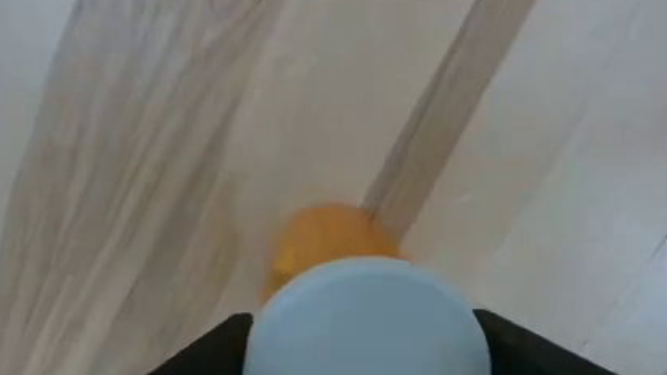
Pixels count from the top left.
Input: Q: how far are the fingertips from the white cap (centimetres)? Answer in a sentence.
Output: Measured from the fingertips, the white cap is 2.2 cm away.
